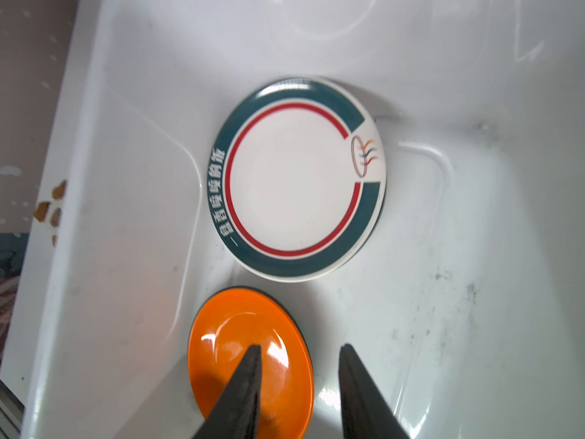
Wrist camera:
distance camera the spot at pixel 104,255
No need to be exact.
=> 20 centimeters.
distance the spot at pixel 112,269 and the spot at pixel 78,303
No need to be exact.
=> 3 centimeters.
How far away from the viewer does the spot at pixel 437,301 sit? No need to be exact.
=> 21 centimeters.
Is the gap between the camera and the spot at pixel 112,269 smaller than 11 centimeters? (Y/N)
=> N.
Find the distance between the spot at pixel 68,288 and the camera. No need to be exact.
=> 18 centimeters.
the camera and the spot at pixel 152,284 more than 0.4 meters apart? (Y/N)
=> N.
